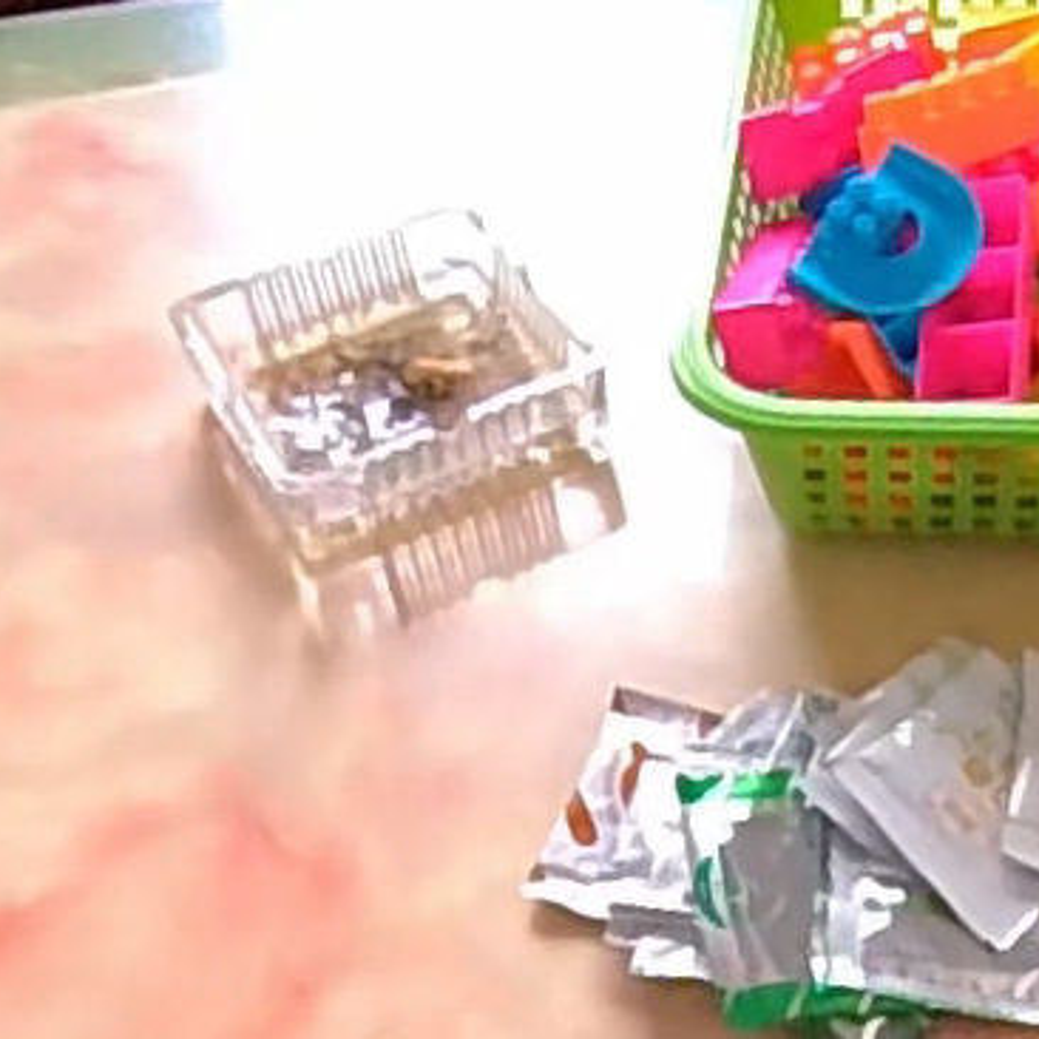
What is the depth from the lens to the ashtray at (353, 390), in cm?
62.6
